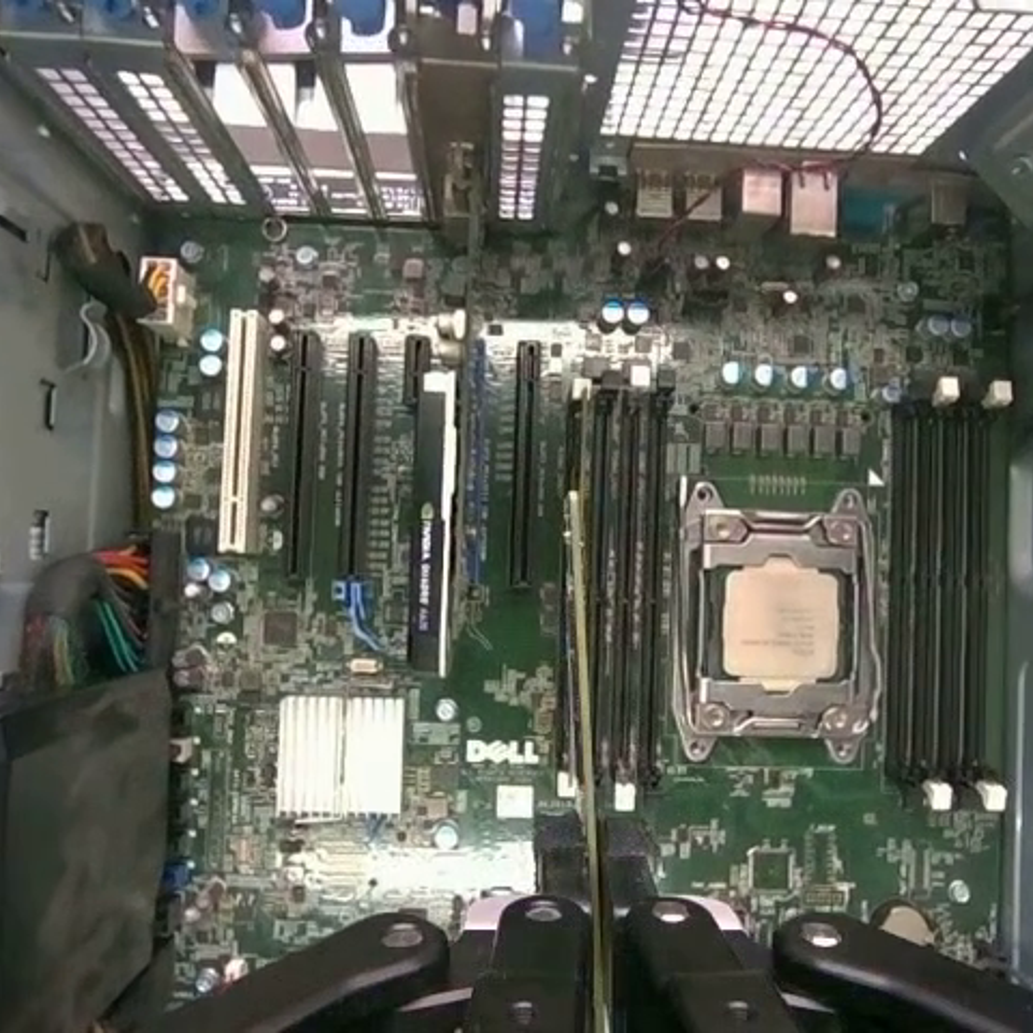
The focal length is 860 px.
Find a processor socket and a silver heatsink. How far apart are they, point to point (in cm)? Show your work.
Processor socket: pixel (777, 627), depth ≈ 31.4 cm
Silver heatsink: pixel (341, 754), depth ≈ 30.2 cm
Gap across the image ≈ 16.4 cm
Depth gap = 31.4 - 30.2 = 1.2 cm
Total distance = √(gap across the image² + depth gap²) = √(16.4² + 1.2²) = 16.4 cm
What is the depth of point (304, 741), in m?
0.301
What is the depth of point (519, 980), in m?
0.098
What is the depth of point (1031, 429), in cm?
32.2
